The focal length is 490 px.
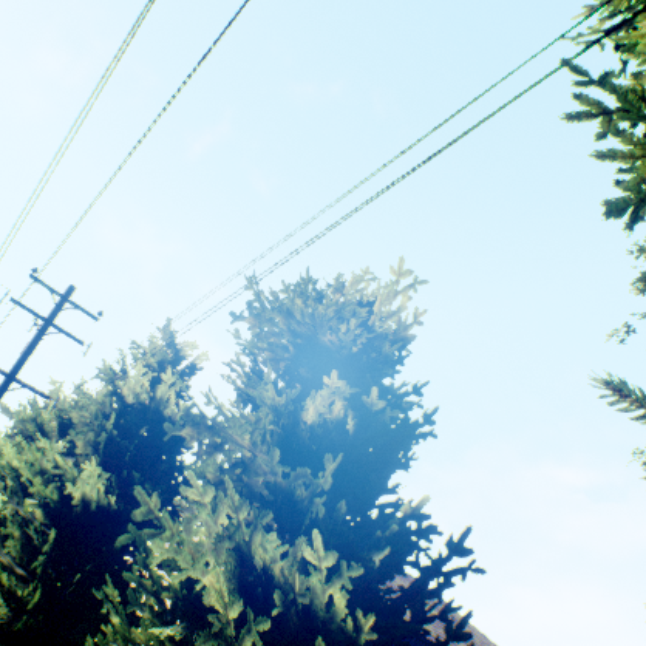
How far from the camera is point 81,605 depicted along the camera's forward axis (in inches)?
308

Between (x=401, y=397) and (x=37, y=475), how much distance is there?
6882 millimetres

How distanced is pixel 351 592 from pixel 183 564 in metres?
1.38

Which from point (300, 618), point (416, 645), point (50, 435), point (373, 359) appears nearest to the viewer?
point (300, 618)

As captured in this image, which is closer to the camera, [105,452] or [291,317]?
[291,317]

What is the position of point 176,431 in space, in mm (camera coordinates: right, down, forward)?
(-1584, 1180, 5112)

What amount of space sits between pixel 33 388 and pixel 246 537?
9391 millimetres

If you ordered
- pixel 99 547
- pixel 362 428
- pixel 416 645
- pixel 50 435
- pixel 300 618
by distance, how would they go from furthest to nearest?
pixel 416 645 → pixel 50 435 → pixel 99 547 → pixel 362 428 → pixel 300 618

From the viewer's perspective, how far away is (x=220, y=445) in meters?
4.91

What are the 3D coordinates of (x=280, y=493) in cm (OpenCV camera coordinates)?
(-39, 148, 422)

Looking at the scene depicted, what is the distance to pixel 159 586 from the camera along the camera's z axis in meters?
4.11

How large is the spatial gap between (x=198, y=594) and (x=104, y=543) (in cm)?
513

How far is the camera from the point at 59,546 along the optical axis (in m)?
7.88

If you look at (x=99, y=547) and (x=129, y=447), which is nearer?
(x=99, y=547)

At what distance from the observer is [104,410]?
31.0 ft

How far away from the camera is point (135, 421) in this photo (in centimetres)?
894

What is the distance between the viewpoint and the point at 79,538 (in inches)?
320

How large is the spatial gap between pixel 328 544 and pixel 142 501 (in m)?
1.75

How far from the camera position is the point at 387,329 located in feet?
19.7

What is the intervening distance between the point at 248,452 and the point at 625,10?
625 cm

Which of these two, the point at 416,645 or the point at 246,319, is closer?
the point at 246,319

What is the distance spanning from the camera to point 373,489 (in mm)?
4954

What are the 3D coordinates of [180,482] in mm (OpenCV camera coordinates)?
(-2678, 2979, 8822)
